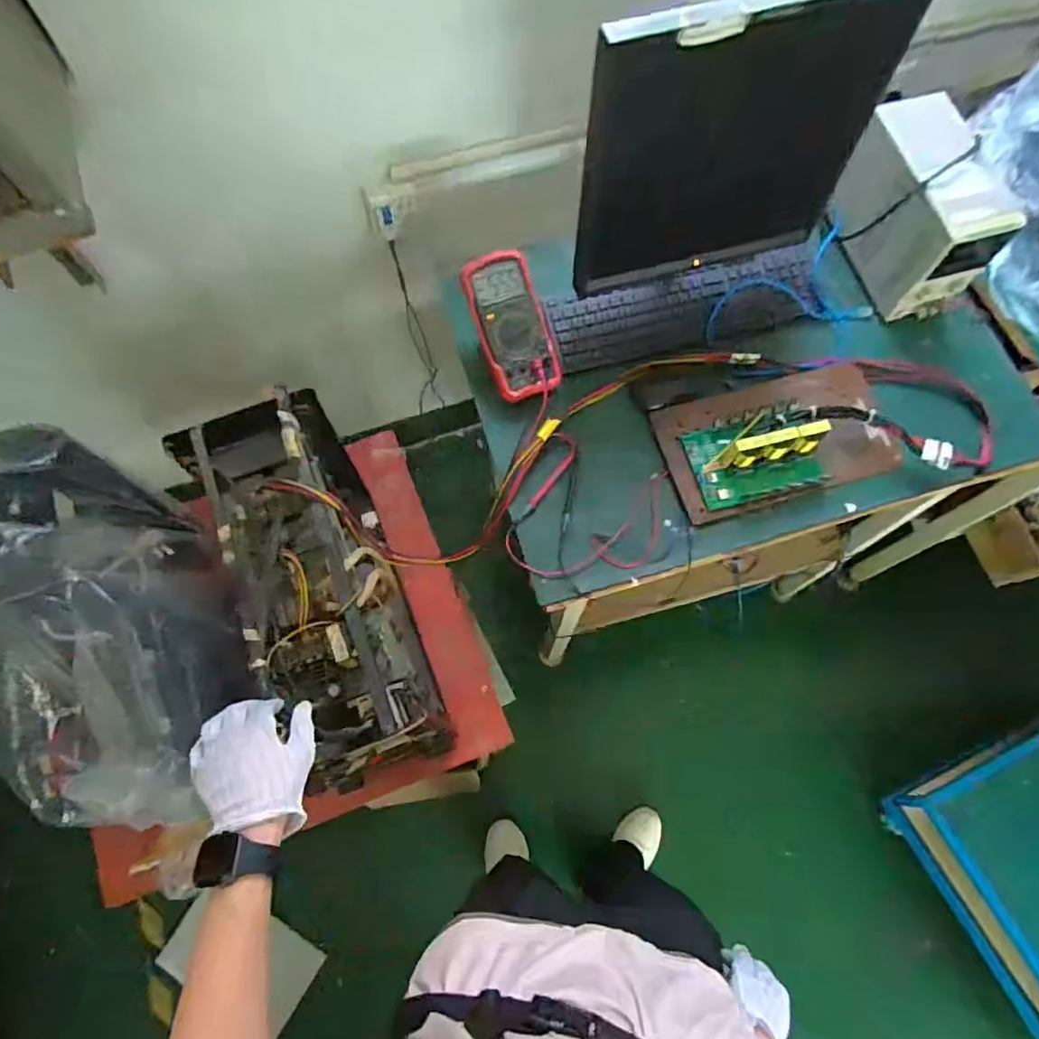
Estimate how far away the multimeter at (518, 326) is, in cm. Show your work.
Opposite edges: (485, 254), (536, 397)
Actual size ≈ 21.8 cm
Size in pixels = √((536 - 485)² + (397 - 254)²) = 152 px
Focal length ≈ 580 px
Depth = focal length · actual size / size in pixels = 580 · 21.8 / 152 = 83.2 cm
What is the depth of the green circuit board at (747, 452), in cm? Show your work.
Opposite edges: (689, 468), (832, 427)
Actual size ≈ 20.8 cm
Size in pixels = √((832 - 689)² + (468 - 427)²) = 149 px
Depth = focal length · actual size / size in pixels = 580 · 20.8 / 149 = 81.0 cm
